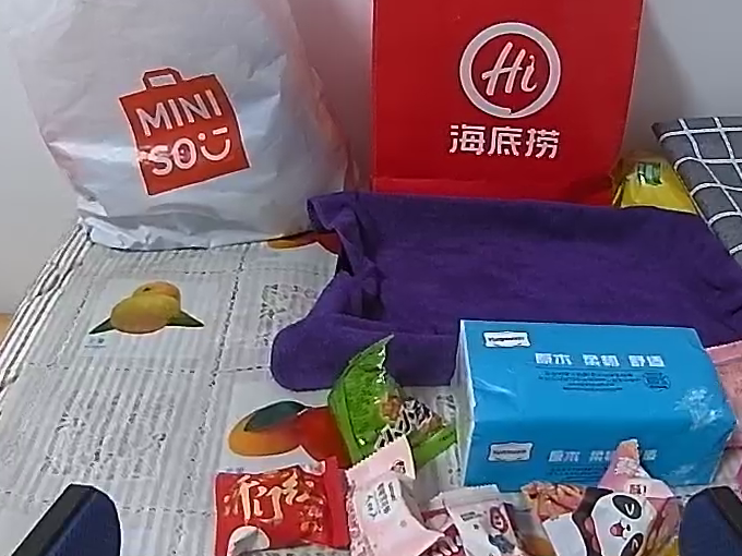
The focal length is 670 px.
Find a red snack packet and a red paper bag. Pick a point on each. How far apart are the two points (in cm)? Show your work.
Red snack packet: at (294, 505), depth ≈ 32.9 cm
Red paper bag: at (506, 33), depth ≈ 51.2 cm
Difference across the image ≈ 35.2 cm
Depth difference = 51.2 − 32.9 = 18.3 cm
Total distance = √(difference across the image² + depth difference²) = √(35.2² + 18.3²) = 39.7 cm
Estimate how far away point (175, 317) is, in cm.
48.7
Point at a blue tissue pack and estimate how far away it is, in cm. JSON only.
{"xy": [549, 397], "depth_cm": 34.9}
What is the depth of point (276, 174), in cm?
54.0
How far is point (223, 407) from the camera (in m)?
0.414
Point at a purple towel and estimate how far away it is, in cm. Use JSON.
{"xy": [421, 264], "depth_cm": 55.8}
